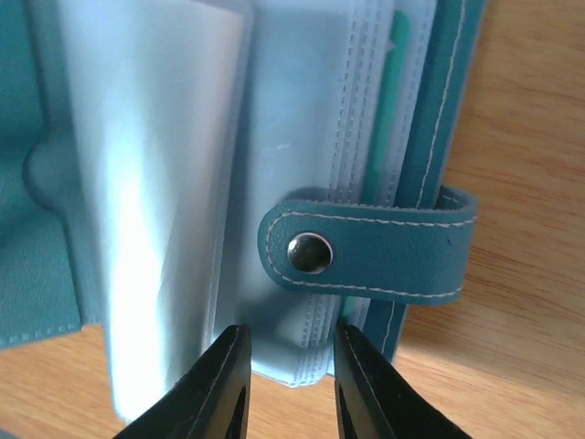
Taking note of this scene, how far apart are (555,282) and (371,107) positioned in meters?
0.06

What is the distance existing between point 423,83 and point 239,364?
68 millimetres

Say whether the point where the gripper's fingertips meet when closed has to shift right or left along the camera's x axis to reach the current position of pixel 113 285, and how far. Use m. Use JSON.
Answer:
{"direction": "left", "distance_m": 0.040}

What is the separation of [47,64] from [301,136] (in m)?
0.07

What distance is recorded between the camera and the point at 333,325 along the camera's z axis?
0.09m

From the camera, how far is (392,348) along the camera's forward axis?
90 mm

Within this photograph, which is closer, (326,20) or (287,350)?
(326,20)

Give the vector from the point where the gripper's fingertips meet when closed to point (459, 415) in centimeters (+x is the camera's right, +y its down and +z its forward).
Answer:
(4.7, 2.2, 0.4)

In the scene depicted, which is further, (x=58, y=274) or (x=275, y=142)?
(x=58, y=274)

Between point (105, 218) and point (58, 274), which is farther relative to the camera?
point (58, 274)

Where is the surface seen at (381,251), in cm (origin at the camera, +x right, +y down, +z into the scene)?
(1.7, 0.6, 6.9)

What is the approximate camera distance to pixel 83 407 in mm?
157

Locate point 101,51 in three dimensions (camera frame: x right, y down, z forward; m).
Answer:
(-0.033, -0.029, 0.062)

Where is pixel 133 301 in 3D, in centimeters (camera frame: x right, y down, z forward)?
(-3.4, 1.8, 7.8)

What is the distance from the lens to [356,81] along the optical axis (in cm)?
6.5

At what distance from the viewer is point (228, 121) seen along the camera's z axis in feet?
0.23

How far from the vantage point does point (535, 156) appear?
0.07 metres

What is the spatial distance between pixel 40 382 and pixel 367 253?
172 millimetres

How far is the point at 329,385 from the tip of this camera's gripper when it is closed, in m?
0.03

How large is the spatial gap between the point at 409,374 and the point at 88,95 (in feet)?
0.34

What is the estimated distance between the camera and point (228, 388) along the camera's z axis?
0.07 m

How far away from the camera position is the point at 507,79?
2.75 inches

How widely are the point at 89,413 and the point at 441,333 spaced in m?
0.15

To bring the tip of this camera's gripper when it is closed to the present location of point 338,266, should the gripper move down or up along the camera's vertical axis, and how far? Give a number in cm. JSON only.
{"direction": "up", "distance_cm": 2.4}

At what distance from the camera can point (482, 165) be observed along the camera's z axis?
7.6 centimetres
